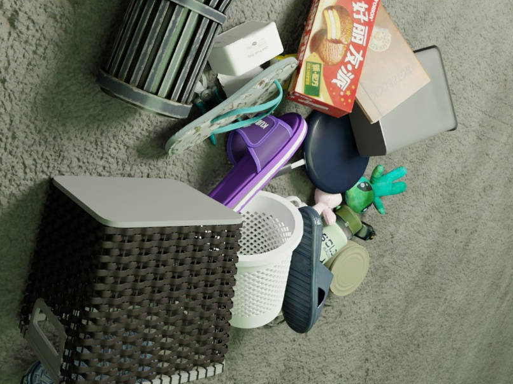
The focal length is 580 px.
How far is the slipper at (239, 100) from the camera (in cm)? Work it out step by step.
Edges: (167, 154), (297, 63)
Physical size across the view ≈ 26.8 cm
Size in the image = √((297 − 167)² + (154 − 63)²) = 159 px
Distance = focal length × physical size / size in the image = 580 × 26.8 / 159 = 97.8 cm
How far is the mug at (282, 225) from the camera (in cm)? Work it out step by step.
Edges: (269, 192), (269, 252)
Physical size across the view ≈ 12.3 cm
Size in the image = 252 − 192 = 60 px
Distance = focal length × physical size / size in the image = 580 × 12.3 / 60 = 118.9 cm
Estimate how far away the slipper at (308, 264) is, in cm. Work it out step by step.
Edges: (317, 212), (297, 332)
Physical size across the view ≈ 23.9 cm
Size in the image = √((317 − 297)² + (332 − 212)²) = 122 px
Distance = focal length × physical size / size in the image = 580 × 23.9 / 122 = 113.6 cm
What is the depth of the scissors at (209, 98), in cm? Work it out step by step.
Edges: (208, 65), (215, 145)
Physical size across the view ≈ 14.0 cm
Size in the image = √((215 − 208)² + (145 − 65)²) = 80 px
Distance = focal length × physical size / size in the image = 580 × 14.0 / 80 = 101.5 cm
